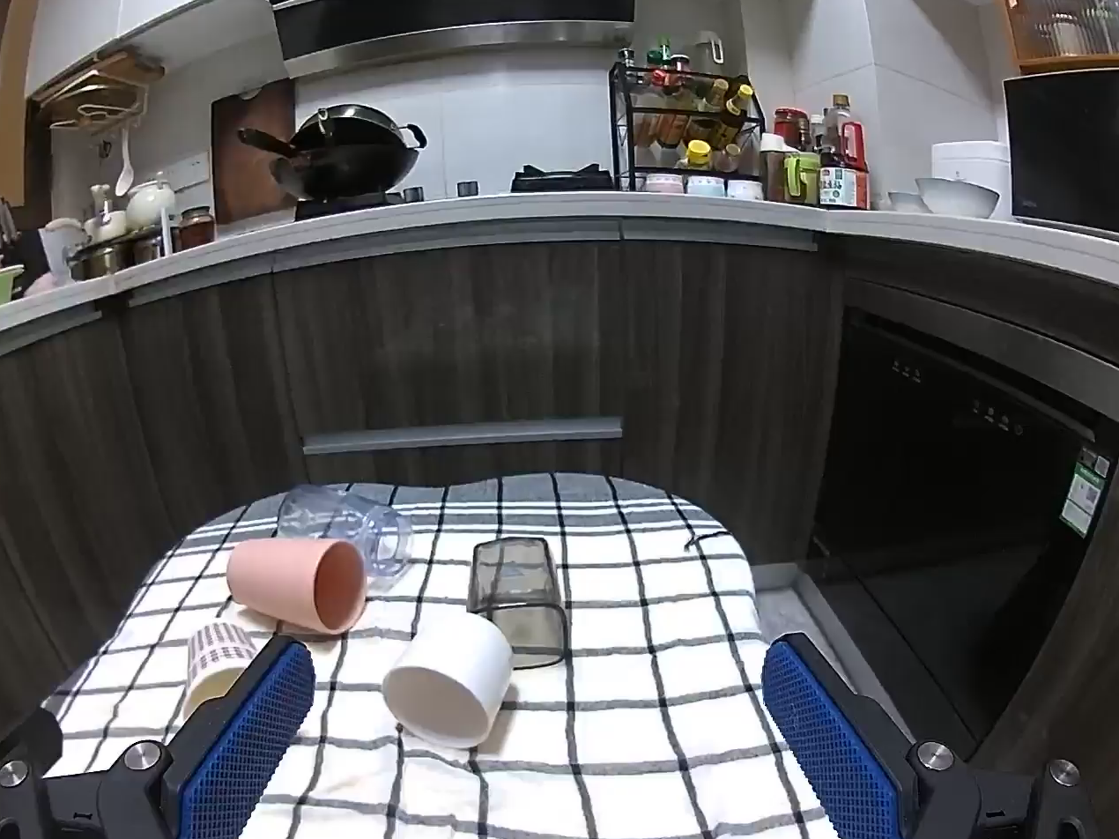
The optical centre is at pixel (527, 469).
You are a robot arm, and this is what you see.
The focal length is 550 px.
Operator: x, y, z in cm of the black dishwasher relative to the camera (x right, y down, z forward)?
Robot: (55.0, -6.6, 51.4)
